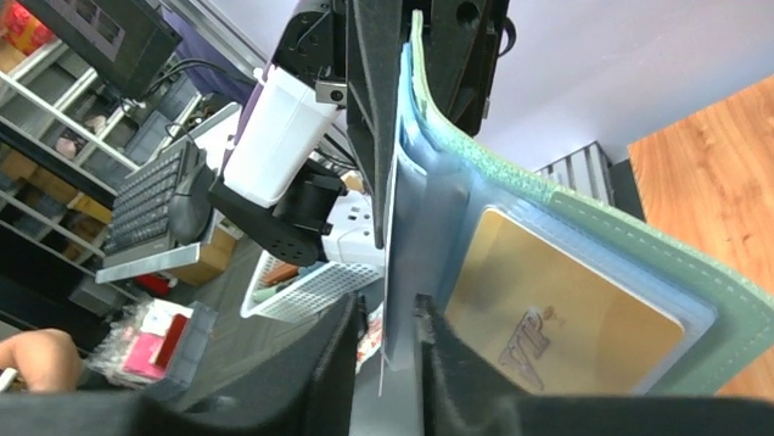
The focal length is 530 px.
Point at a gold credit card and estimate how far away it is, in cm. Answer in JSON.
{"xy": [562, 330], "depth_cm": 13.6}
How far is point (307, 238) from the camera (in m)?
0.508
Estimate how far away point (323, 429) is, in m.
0.100
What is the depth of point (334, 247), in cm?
50.9
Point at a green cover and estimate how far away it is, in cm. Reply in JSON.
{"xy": [756, 319], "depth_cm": 11.0}
